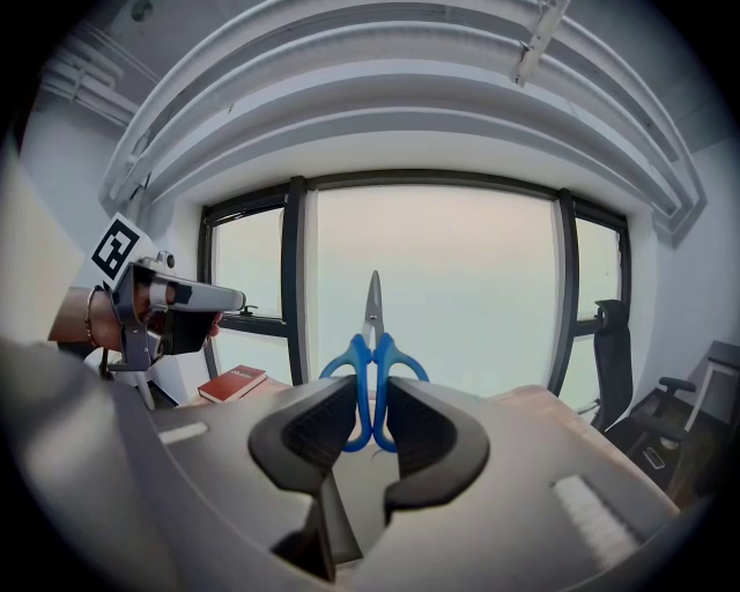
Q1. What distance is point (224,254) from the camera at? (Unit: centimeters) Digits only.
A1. 107.8

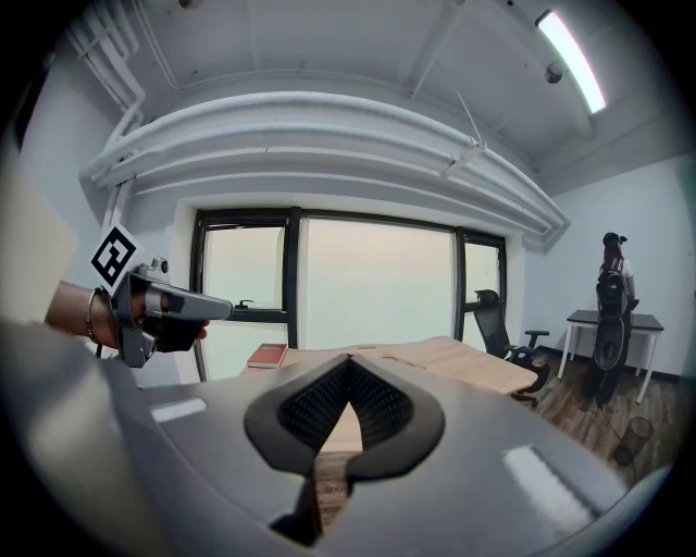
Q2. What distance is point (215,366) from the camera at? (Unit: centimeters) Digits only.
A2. 113.5

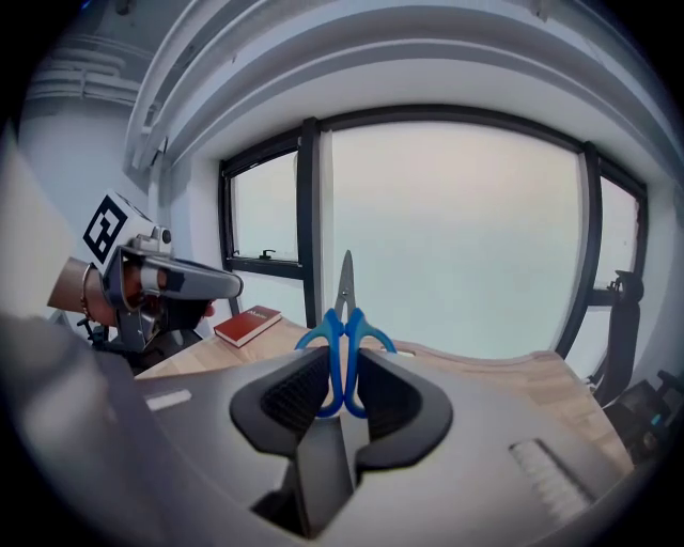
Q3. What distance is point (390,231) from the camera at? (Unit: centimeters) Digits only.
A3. 80.1

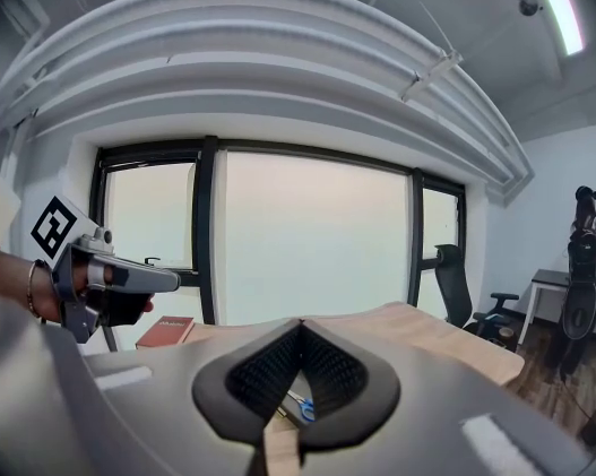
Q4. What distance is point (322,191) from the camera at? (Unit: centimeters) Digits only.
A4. 119.9

